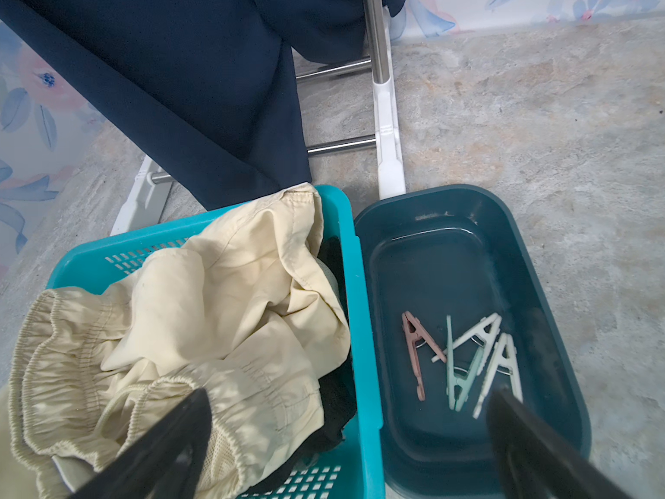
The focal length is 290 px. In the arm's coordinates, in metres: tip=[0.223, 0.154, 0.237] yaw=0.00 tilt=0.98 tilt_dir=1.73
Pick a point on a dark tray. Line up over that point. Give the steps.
Dark tray: pixel (447, 260)
Where the gripper would land: (409, 410)
Offset right in the image ~ 0.055 m
Offset up in the image ~ 0.144 m
Image right, in the arm's axes = (cos(yaw), sin(yaw)) = (cos(0.00), sin(0.00)) = (1.000, 0.000)
Image up, in the arm's axes = (-sin(yaw), cos(yaw)) = (0.000, 1.000)
Move = offset right * image right + offset up * image up = 0.055 * (1.000, 0.000) + 0.144 * (0.000, 1.000) = (0.055, 0.144) m
New position = tip + move = (0.223, 0.154) + (0.055, 0.144) = (0.278, 0.298) m
Distance to move = sqrt(0.055**2 + 0.144**2) = 0.154 m
Lined up before moving (within 0.02 m)? 0.154 >= 0.02, so no
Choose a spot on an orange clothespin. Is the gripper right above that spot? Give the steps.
Orange clothespin: pixel (412, 327)
Where the gripper would land: (409, 410)
Offset right in the image ~ 0.009 m
Offset up in the image ~ 0.074 m
Image right, in the arm's axes = (cos(yaw), sin(yaw)) = (cos(0.00), sin(0.00)) = (1.000, 0.000)
Image up, in the arm's axes = (-sin(yaw), cos(yaw)) = (0.000, 1.000)
Move = offset right * image right + offset up * image up = 0.009 * (1.000, 0.000) + 0.074 * (0.000, 1.000) = (0.009, 0.074) m
New position = tip + move = (0.223, 0.154) + (0.009, 0.074) = (0.232, 0.228) m
Distance to move = sqrt(0.009**2 + 0.074**2) = 0.075 m
Lined up (within 0.02 m)? 0.075 >= 0.02, so no
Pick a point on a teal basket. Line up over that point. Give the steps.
Teal basket: pixel (346, 472)
Where the gripper would land: (409, 410)
Offset right in the image ~ -0.057 m
Offset up in the image ~ -0.046 m
Image right, in the arm's axes = (cos(yaw), sin(yaw)) = (cos(0.00), sin(0.00)) = (1.000, 0.000)
Image up, in the arm's axes = (-sin(yaw), cos(yaw)) = (0.000, 1.000)
Move = offset right * image right + offset up * image up = -0.057 * (1.000, 0.000) + (-0.046) * (0.000, 1.000) = (-0.057, -0.046) m
New position = tip + move = (0.223, 0.154) + (-0.057, -0.046) = (0.166, 0.108) m
Distance to move = sqrt((-0.057)**2 + (-0.046)**2) = 0.073 m
Lined up before moving (within 0.02 m)? 0.073 >= 0.02, so no
